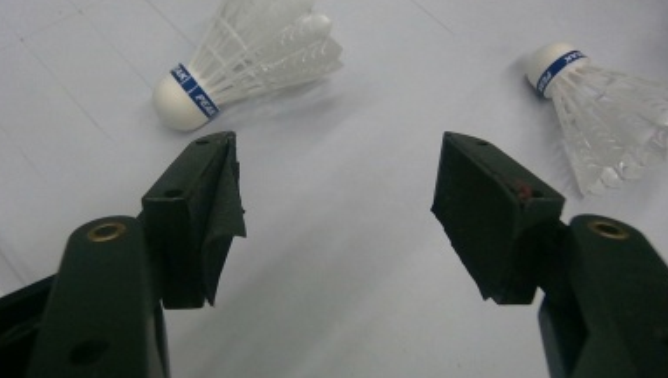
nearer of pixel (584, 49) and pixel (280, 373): Pixel (280, 373)
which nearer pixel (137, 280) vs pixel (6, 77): Pixel (137, 280)
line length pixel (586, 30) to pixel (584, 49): 0.017 meters
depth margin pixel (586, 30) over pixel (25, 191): 0.092 meters
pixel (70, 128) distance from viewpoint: 0.166 meters
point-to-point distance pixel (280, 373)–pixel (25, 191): 0.129 meters
